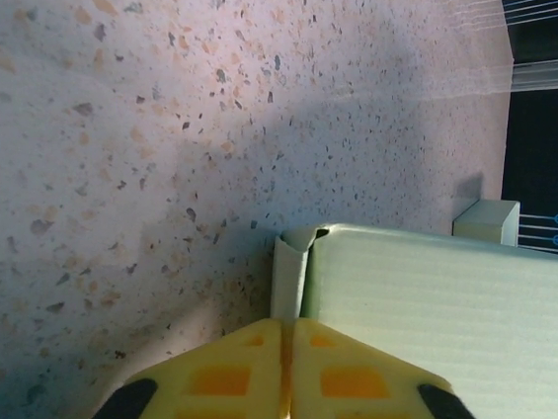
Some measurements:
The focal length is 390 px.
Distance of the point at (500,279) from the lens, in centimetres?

12.2 cm

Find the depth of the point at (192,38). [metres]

0.094 m

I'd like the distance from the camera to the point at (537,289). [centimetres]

12.8 cm

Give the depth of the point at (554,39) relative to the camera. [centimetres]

58.1 cm

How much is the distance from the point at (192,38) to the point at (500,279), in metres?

0.116 m

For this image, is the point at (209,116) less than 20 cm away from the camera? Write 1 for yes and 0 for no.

1

